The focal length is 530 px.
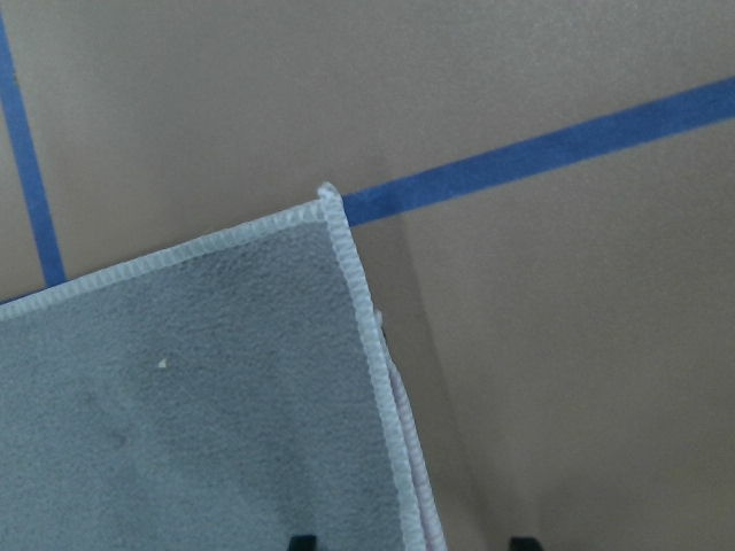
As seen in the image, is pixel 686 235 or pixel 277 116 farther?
pixel 277 116

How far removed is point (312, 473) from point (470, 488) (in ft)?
0.164

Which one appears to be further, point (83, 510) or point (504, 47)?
point (83, 510)

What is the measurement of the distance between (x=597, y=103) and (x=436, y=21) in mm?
52

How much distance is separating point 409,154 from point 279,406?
91mm

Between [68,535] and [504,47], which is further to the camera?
[68,535]

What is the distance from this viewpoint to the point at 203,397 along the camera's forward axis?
181mm

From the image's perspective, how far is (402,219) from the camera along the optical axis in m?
0.160

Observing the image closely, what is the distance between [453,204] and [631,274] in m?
0.052

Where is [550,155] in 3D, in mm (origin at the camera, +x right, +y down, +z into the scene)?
(51, -33, 147)

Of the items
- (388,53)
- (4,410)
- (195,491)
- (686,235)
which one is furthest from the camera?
(4,410)

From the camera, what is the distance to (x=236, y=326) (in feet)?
0.582

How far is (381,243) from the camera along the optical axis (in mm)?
162

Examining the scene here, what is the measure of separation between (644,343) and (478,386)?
0.153 ft

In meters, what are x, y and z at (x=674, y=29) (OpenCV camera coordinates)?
(0.080, -0.064, 0.137)

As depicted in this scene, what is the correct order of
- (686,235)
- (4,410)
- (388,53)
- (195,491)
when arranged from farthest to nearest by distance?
(4,410) > (195,491) > (388,53) > (686,235)

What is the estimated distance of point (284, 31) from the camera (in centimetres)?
16.8

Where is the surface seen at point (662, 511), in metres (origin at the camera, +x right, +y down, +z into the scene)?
(0.080, 0.065, 0.144)

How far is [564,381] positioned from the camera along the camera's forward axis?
5.87 inches

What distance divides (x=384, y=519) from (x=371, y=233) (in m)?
0.089

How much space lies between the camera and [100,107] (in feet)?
0.621

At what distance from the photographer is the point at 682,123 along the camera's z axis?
0.452ft

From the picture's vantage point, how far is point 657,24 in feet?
0.454
